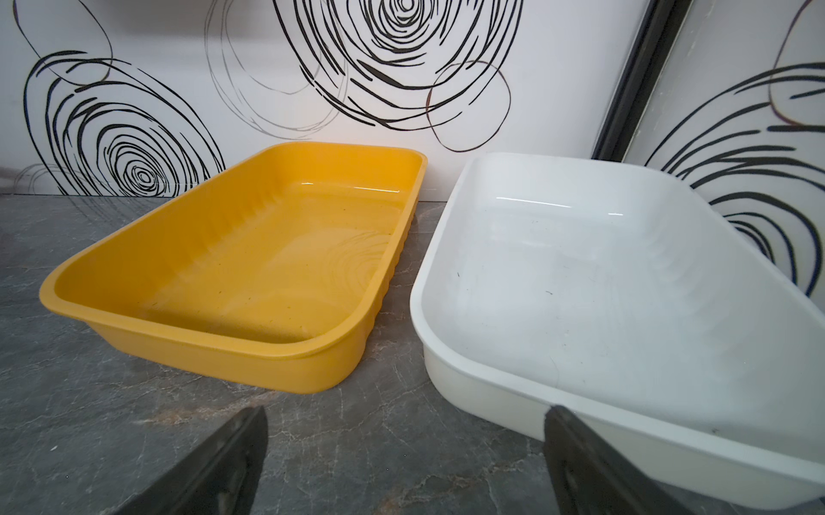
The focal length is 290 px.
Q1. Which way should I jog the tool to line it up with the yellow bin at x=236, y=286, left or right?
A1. left

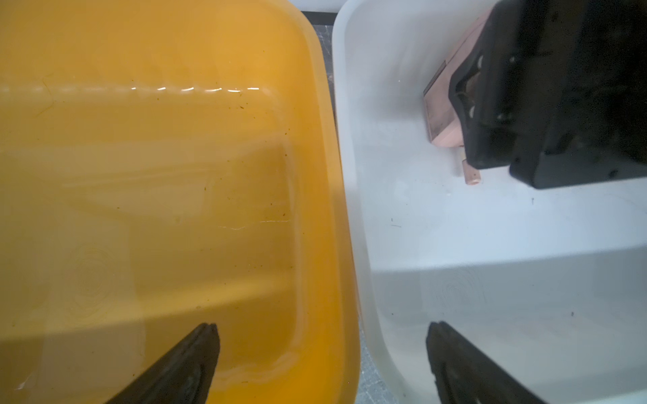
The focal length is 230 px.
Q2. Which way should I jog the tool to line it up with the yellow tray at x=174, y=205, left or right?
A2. left

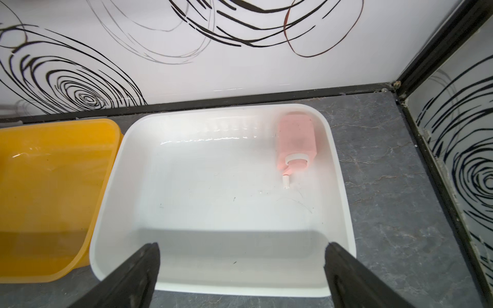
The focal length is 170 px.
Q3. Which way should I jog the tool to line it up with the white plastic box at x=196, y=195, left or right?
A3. left

